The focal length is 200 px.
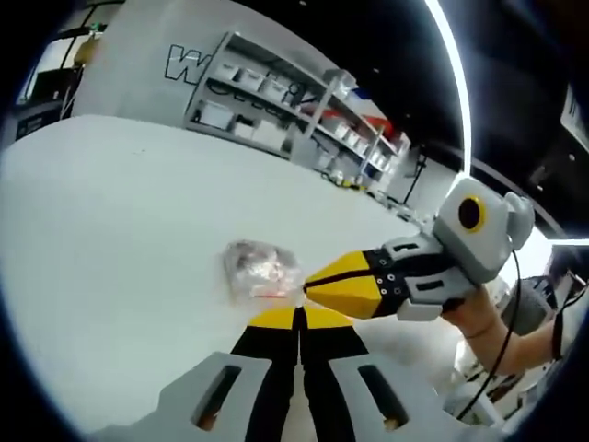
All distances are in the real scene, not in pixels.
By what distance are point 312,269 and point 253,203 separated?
17.6 cm

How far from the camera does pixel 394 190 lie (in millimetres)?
4600

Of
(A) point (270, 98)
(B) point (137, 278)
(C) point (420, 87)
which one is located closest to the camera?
(B) point (137, 278)

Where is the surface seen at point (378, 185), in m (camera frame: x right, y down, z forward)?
(1.934, -0.852, 4.338)

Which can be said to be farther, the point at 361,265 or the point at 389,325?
the point at 389,325

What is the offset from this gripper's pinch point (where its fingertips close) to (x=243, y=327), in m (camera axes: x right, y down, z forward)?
(-0.040, 0.033, 0.008)

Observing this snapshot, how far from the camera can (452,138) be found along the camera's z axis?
312.6cm

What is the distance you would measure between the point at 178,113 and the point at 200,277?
104.53 inches

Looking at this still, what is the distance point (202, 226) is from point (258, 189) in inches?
9.46

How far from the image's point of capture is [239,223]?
10.75 inches

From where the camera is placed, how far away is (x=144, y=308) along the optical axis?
3.80 inches

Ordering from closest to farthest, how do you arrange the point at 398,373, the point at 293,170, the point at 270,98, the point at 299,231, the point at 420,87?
the point at 398,373
the point at 299,231
the point at 293,170
the point at 270,98
the point at 420,87

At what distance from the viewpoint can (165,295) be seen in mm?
118

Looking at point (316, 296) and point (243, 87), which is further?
point (243, 87)

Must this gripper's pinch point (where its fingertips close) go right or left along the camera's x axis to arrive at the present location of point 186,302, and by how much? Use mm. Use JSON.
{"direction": "left", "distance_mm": 85}

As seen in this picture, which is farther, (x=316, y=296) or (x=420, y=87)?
(x=420, y=87)

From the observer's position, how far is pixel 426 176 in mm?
4088

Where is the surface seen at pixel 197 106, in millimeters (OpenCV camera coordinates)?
(-1259, -1435, 1889)

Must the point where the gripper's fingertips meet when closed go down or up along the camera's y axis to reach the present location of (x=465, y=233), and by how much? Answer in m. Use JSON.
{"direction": "up", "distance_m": 0.041}

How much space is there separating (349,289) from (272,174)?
1.916 feet

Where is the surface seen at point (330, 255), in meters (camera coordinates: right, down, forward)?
(0.054, 0.057, 0.315)

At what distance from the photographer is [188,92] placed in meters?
1.804

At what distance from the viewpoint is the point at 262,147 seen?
2418 millimetres

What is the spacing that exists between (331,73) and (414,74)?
1.426m

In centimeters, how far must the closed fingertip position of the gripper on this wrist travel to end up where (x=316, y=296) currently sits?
1.6

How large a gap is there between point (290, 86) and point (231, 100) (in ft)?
3.137

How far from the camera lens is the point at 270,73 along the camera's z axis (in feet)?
7.234
